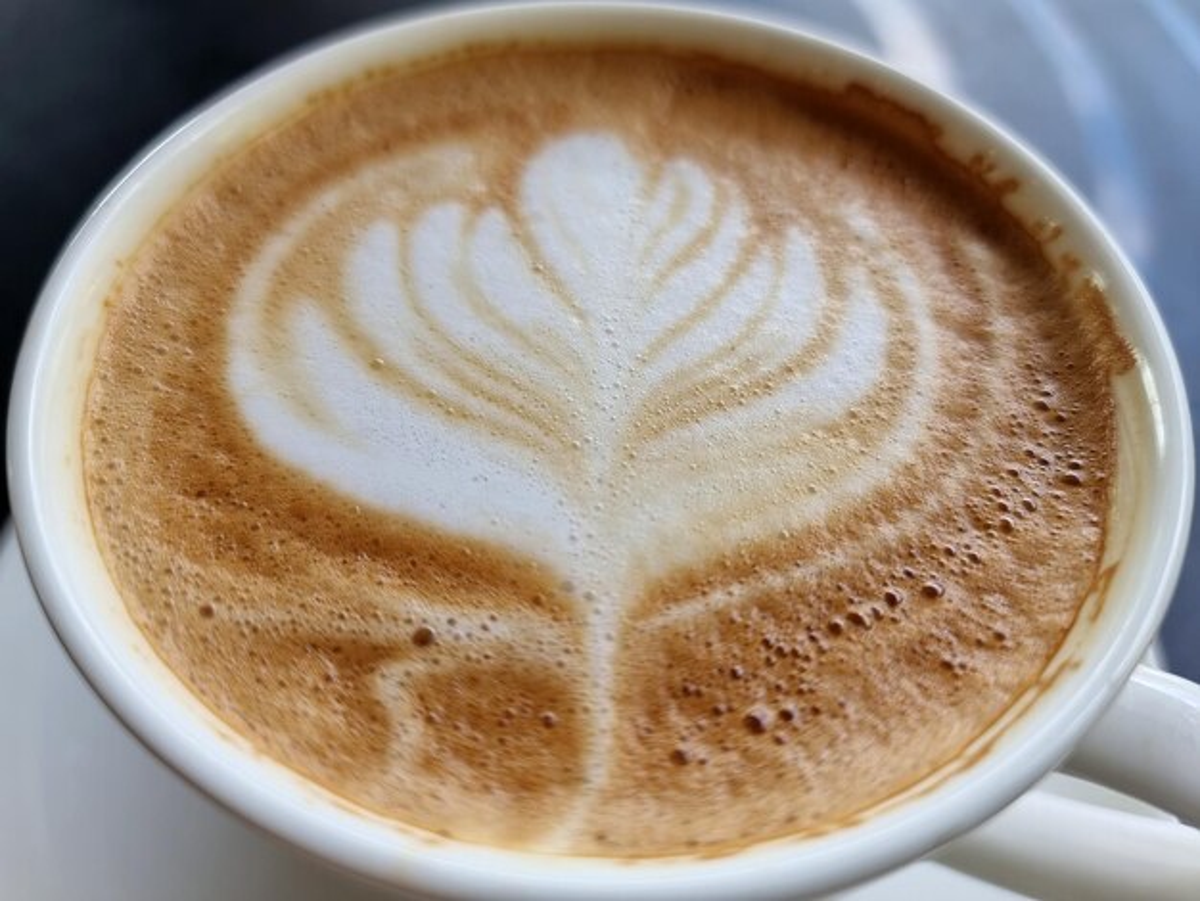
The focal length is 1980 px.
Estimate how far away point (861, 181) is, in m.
0.18
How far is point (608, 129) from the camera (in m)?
0.19
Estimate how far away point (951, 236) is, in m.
0.18
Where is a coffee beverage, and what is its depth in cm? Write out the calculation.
Location: (604, 445)
Edge pixels: (91, 422), (1110, 476)
Size in pixels = sqrt((1110 - 91)**2 + (476 - 422)**2) = 1020 px
True size ~ 8.2 cm
Depth = focal length * true size / size in pixels = 1980 * 8.2 / 1020 = 15.9 cm
